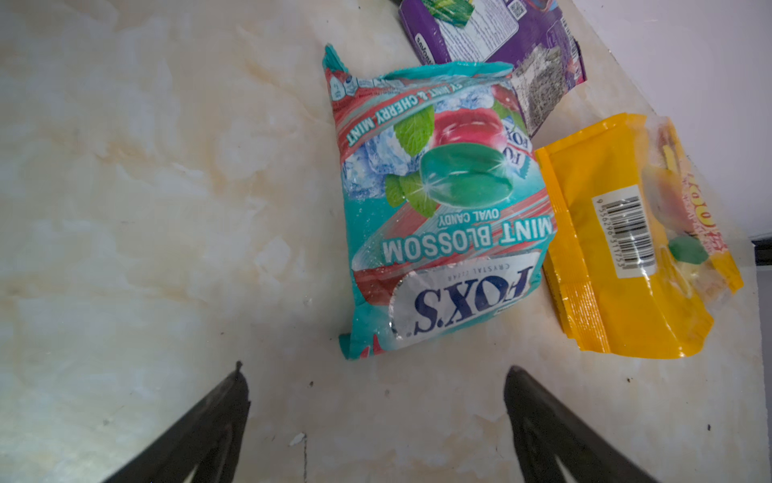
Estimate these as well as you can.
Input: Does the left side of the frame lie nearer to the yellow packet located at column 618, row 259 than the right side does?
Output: no
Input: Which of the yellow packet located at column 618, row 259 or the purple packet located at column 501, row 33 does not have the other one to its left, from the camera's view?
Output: the purple packet
